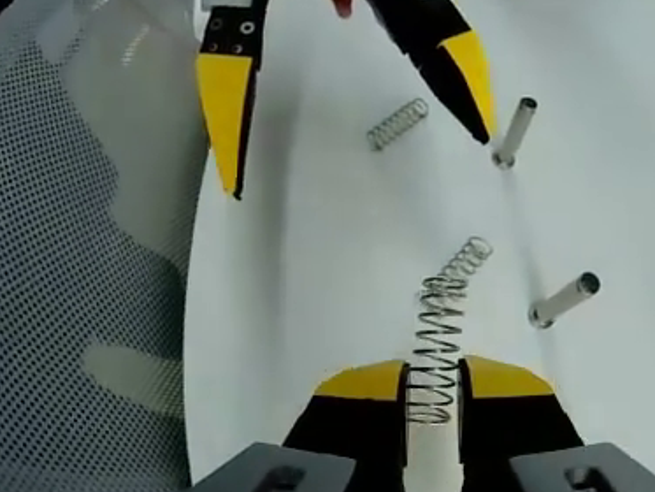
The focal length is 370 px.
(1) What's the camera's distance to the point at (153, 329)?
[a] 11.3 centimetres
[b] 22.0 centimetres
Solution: b
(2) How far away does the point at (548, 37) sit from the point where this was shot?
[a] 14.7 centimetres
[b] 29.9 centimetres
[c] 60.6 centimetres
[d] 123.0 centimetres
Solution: b
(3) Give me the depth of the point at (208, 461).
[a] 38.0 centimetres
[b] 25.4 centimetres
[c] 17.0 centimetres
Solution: c
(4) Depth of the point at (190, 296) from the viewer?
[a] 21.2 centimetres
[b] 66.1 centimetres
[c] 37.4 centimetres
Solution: a
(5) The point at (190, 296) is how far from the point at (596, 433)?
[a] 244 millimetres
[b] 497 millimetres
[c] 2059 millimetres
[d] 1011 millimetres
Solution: a
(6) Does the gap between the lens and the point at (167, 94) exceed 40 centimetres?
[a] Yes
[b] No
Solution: b
